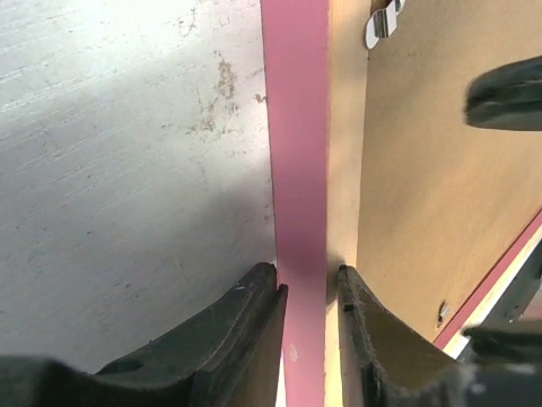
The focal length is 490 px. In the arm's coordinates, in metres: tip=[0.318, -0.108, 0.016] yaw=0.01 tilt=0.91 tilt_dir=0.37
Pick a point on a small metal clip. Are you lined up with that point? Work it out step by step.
Small metal clip: at (383, 23)
Spot straight below the gripper: (305, 274)
Offset right in the picture ≈ 0.027 m
Offset up in the picture ≈ 0.070 m
Picture right, in the arm's axes = (cos(yaw), sin(yaw)) = (cos(0.01), sin(0.01)) = (1.000, 0.010)
Picture up, in the arm's axes = (-sin(yaw), cos(yaw)) = (-0.010, 1.000)
Move = offset right · picture right + offset up · picture up = 0.027 · (1.000, 0.010) + 0.070 · (-0.010, 1.000) = (0.026, 0.070) m
Goal = tip + move = (0.318, -0.108) + (0.026, 0.070) = (0.344, -0.038) m
Length of the move = √(0.026² + 0.070²) = 0.075 m
Lined up (within 0.02 m)? 0.075 ≥ 0.02, so no
